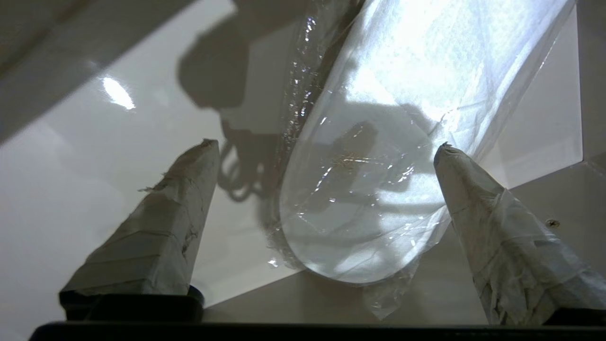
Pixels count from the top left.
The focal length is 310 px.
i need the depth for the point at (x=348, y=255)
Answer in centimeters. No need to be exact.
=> 24 cm
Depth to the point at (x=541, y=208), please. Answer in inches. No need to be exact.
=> 9 in
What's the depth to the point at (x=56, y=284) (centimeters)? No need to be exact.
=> 27 cm
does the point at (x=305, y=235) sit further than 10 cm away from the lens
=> yep
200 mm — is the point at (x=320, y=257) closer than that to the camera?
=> nope
